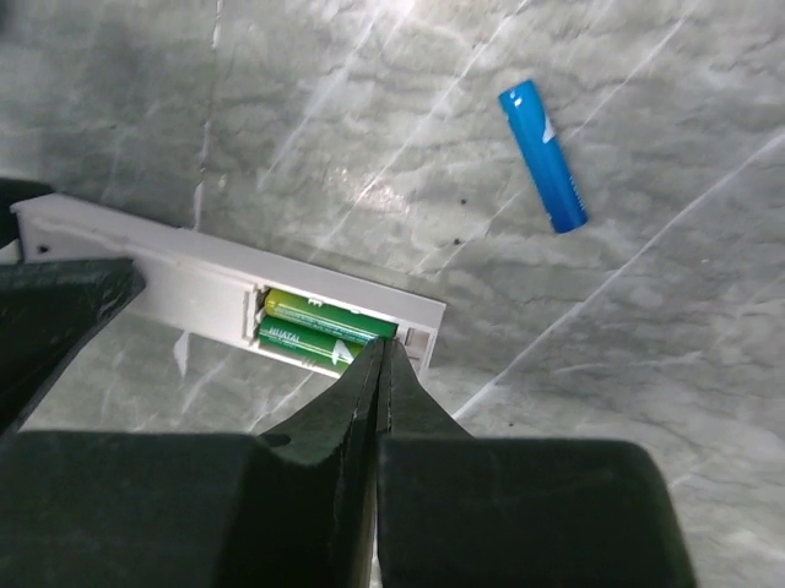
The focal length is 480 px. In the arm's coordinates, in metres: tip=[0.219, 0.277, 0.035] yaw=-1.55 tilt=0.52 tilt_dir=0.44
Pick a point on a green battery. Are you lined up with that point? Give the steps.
Green battery: pixel (341, 324)
Where the gripper would land: (393, 334)
Error right in the image ≈ -0.016 m
Error up in the image ≈ 0.004 m
Image right, in the arm's axes = (cos(yaw), sin(yaw)) = (cos(-1.55), sin(-1.55)) = (0.021, -1.000)
Image up, in the arm's axes = (-sin(yaw), cos(yaw)) = (1.000, 0.021)
Move = error right * image right + error up * image up = -0.016 * (0.021, -1.000) + 0.004 * (1.000, 0.021) = (0.004, 0.016) m
New position = tip + move = (0.219, 0.277) + (0.004, 0.016) = (0.223, 0.293) m
Distance to move = sqrt(0.004^2 + 0.016^2) = 0.016 m
Lined up (within 0.02 m)? 0.016 < 0.02, so yes
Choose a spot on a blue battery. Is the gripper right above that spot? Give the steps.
Blue battery: pixel (521, 103)
Where the gripper would land: (393, 334)
Error right in the image ≈ 0.035 m
Error up in the image ≈ 0.071 m
Image right, in the arm's axes = (cos(yaw), sin(yaw)) = (cos(-1.55), sin(-1.55)) = (0.021, -1.000)
Image up, in the arm's axes = (-sin(yaw), cos(yaw)) = (1.000, 0.021)
Move = error right * image right + error up * image up = 0.035 * (0.021, -1.000) + 0.071 * (1.000, 0.021) = (0.072, -0.034) m
New position = tip + move = (0.219, 0.277) + (0.072, -0.034) = (0.291, 0.243) m
Distance to move = sqrt(0.072^2 + (-0.034)^2) = 0.080 m
Lined up (within 0.02 m)? 0.080 >= 0.02, so no
